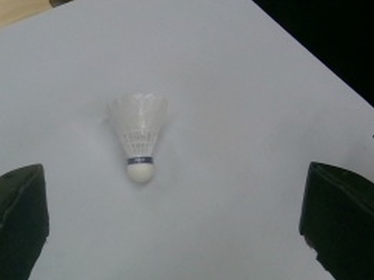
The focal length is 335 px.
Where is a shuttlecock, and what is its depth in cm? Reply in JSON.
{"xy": [139, 136], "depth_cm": 31.7}
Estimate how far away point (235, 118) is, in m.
0.41
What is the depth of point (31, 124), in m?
0.33
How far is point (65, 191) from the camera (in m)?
0.31
